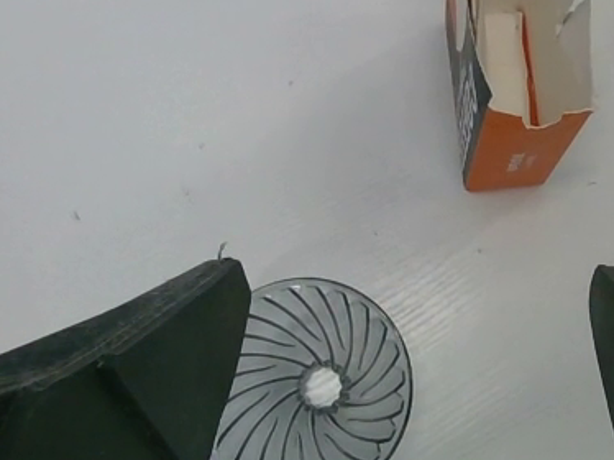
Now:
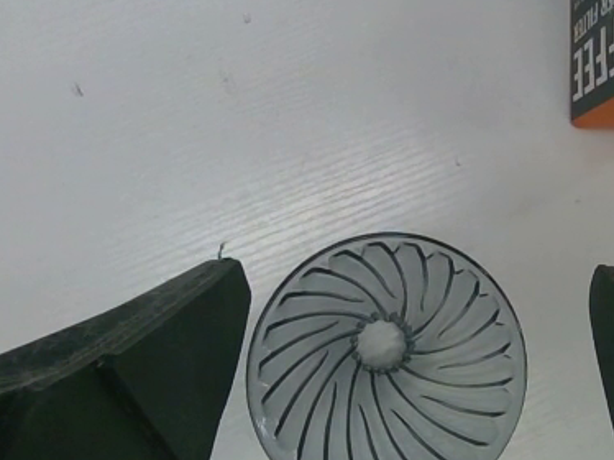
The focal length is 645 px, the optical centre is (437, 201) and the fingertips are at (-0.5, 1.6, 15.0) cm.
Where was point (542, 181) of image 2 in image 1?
[447, 239]
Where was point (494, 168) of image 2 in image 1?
[406, 233]
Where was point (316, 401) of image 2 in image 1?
[269, 436]
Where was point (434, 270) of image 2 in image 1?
[356, 318]
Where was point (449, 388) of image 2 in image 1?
[366, 423]
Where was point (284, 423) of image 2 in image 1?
[240, 458]
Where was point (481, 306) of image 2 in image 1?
[387, 351]
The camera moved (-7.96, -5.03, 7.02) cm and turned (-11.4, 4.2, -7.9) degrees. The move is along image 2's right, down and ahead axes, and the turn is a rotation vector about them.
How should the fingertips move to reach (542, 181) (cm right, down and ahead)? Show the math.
Match in image 1: (447, 239)
Lens distortion: small
Corrected for the turn = (447, 239) rotated by (11.4, -4.2, 7.9) degrees = (403, 108)
Parallax in x = 403 - 542 = -139 px
Pixels from centre = 403 - 437 = -34 px
Depth = (focal length * move right - pixels from centre * move ahead) / parallax = (645 * (-7.96) - (-34) * 7.02) / (-139) = (-5134.2 - (-238.68)) / (-139) = -4895.52 / (-139) = 35.2 cm
Right of the camera = (x - centre x) * depth / focal length = (542 - 437) * 35.2 / 645 = 5.7 cm
Down from the camera = (y - centre y) * depth / focal length = (181 - 201) * 35.2 / 645 = -1.1 cm
From the fingertips = (right, down, depth) - fingertips = (5.7, -1.1, 35.2) - (-0.5, 1.6, 15.0) = (6.2, -2.7, 20.2) cm
Would closing now pinch that exact spot? no
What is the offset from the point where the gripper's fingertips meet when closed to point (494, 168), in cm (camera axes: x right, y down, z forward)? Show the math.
Match in image 1: (406, 233)
Lens distortion: small
Corrected for the turn = (406, 233) rotated by (11.4, -4.2, 7.9) degrees = (363, 96)
Parallax in x = 363 - 494 = -131 px
Pixels from centre = 363 - 437 = -74 px
Depth = (focal length * move right - pixels from centre * move ahead) / parallax = (645 * (-7.96) - (-74) * 7.02) / (-131) = (-5134.2 - (-519.48)) / (-131) = -4614.72 / (-131) = 35.2 cm
Right of the camera = (x - centre x) * depth / focal length = (494 - 437) * 35.2 / 645 = 3.1 cm
Down from the camera = (y - centre y) * depth / focal length = (168 - 201) * 35.2 / 645 = -1.8 cm
From the fingertips = (right, down, depth) - fingertips = (3.1, -1.8, 35.2) - (-0.5, 1.6, 15.0) = (3.6, -3.4, 20.2) cm
Would closing now pinch that exact spot? no
